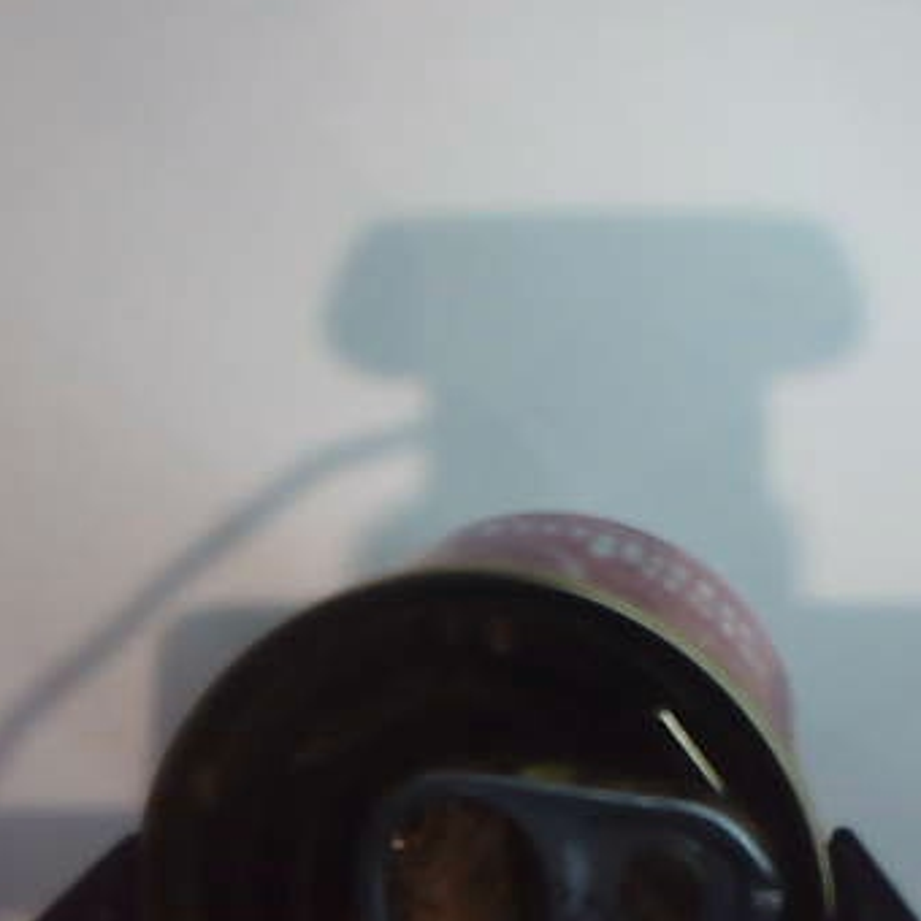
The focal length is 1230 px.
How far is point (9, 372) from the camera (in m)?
0.199
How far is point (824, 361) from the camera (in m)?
0.202
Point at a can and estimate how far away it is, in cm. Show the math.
Pixel: (553, 651)
Edges: (155, 784), (797, 784)
Size in pixels = 797 - 155 = 642 px
Physical size ≈ 5.0 cm
Distance = focal length * physical size / size in pixels = 1230 * 5.0 / 642 = 9.6 cm
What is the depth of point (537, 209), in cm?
20.4
